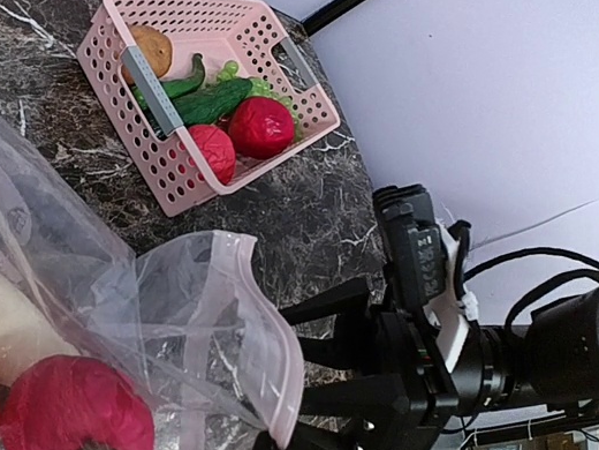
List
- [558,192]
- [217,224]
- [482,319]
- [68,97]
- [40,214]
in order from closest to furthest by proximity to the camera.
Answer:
[40,214]
[68,97]
[217,224]
[558,192]
[482,319]

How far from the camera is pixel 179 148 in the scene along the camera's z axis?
0.993 feet

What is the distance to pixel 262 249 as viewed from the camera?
439 mm

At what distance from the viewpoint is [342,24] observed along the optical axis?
2.759 feet

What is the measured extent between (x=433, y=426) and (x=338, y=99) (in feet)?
2.60

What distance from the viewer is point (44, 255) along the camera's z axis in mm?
213

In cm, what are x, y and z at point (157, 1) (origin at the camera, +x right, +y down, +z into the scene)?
(-13.6, -22.0, 32.8)

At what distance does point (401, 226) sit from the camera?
0.530 feet

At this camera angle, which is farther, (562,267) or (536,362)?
(562,267)

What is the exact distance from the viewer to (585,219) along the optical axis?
603 millimetres

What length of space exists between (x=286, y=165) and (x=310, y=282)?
0.16m

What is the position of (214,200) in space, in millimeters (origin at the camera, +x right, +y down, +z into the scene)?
(-89, -26, 409)

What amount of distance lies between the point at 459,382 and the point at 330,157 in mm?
504

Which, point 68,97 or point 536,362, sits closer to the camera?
point 536,362

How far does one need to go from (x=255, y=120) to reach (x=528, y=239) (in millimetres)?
566

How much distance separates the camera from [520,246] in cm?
68.1

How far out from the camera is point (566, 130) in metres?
0.61

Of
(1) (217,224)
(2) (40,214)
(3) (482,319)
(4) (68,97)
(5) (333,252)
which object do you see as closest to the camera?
(2) (40,214)

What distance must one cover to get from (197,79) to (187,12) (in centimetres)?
8.1

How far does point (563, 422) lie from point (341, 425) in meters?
0.56

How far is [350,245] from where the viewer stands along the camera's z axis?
1.998 ft

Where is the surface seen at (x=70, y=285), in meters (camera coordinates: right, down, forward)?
(-0.144, 0.038, 0.218)
